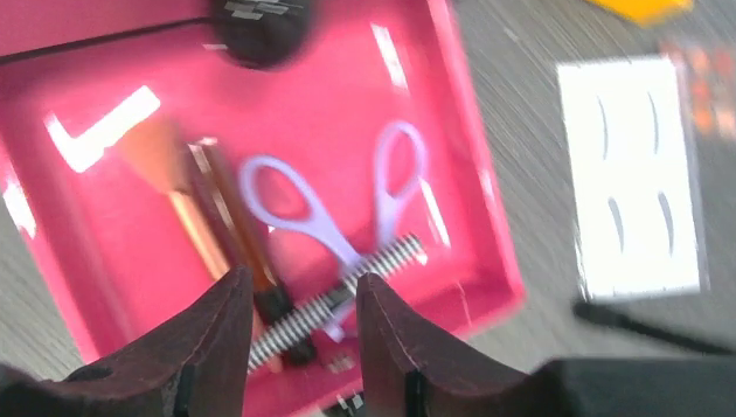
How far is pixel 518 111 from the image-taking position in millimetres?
333

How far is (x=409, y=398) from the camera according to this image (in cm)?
6.9

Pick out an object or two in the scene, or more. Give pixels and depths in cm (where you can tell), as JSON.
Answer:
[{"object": "copper-handled brush", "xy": [195, 214], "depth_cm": 19.1}, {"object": "checkered stick", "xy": [375, 266]}]

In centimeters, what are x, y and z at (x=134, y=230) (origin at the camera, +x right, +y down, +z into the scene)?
(-9.2, 0.9, 19.0)

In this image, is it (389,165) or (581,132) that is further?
(581,132)

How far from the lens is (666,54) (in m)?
0.374

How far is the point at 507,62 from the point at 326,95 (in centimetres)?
16.4

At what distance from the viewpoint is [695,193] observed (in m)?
0.365

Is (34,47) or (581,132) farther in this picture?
(581,132)

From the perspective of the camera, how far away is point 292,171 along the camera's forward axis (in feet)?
0.674

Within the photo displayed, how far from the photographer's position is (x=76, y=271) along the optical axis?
0.169 m

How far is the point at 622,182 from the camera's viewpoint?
0.351 metres

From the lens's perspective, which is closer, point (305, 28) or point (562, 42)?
point (305, 28)

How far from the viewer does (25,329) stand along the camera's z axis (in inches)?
8.89

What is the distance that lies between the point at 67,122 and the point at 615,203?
0.322 m

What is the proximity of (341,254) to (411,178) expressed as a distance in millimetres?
49

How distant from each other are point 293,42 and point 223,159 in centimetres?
8.8

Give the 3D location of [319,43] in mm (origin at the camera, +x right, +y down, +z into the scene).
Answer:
(-21, -69, 214)
